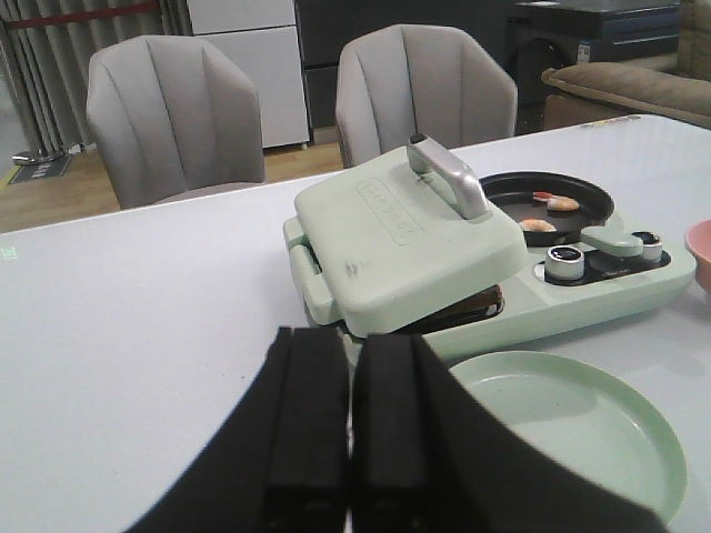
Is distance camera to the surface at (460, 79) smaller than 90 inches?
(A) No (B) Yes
B
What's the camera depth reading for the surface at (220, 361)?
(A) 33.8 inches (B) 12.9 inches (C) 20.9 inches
C
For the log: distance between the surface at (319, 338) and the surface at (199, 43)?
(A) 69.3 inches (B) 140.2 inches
A
